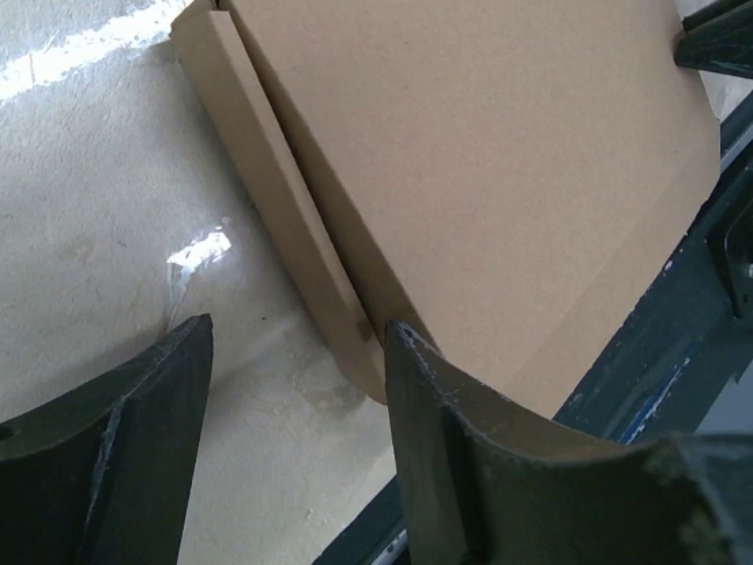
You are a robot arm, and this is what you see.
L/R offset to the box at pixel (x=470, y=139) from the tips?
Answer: 5 cm right or so.
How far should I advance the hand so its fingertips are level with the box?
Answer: 5 cm along the approach axis.
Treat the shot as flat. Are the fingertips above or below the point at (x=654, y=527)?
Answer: In the shot, the fingertips are above the point at (x=654, y=527).
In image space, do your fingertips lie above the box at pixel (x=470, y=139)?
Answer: No.
